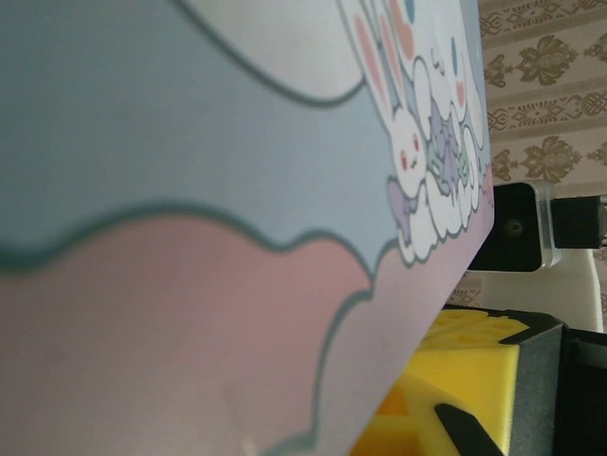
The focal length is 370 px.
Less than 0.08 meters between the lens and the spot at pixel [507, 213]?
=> No.
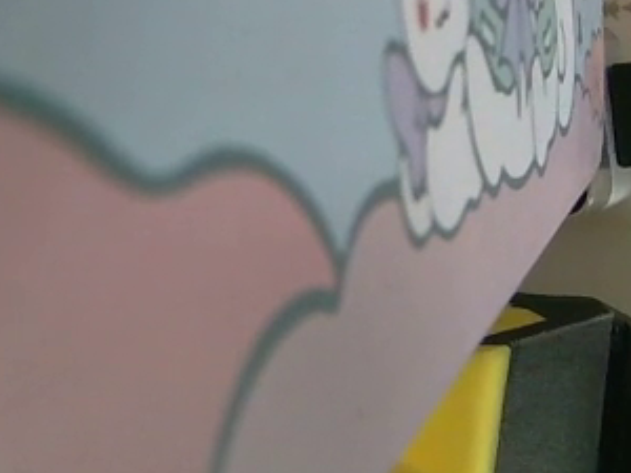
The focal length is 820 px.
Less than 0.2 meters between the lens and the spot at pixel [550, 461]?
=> Yes.
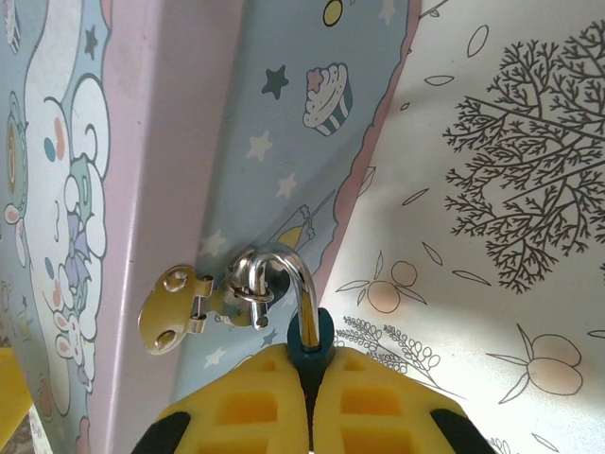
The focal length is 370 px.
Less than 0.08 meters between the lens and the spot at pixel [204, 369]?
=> No.
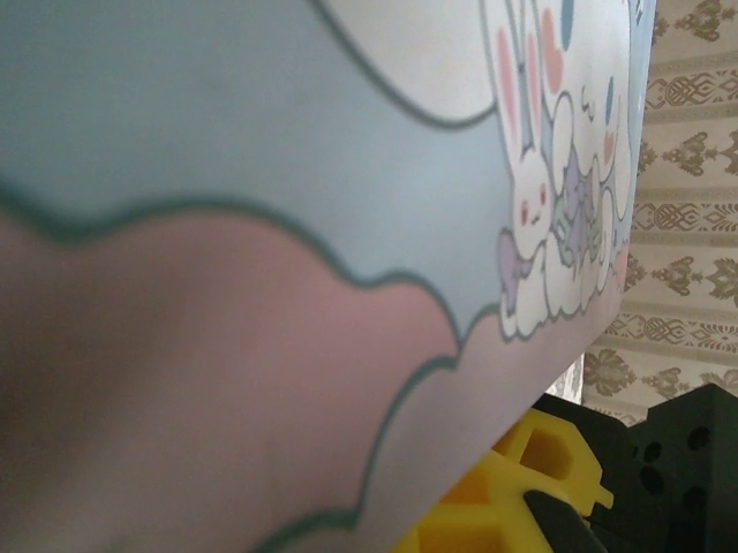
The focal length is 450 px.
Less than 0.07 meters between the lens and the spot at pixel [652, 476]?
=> No.
